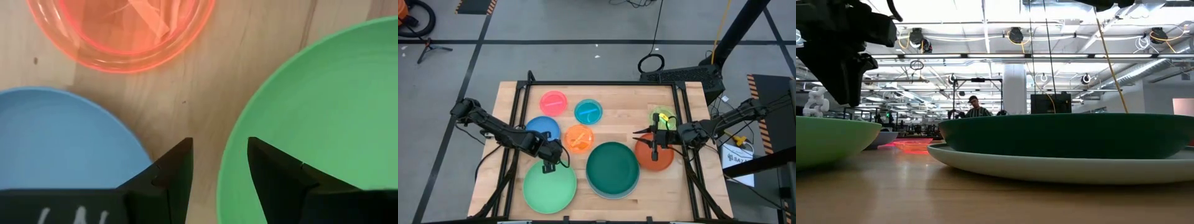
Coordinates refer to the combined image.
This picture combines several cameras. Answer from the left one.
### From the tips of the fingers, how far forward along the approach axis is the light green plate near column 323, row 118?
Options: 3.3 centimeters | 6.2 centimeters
6.2 centimeters

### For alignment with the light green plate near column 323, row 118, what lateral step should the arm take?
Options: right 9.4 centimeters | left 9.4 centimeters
right 9.4 centimeters

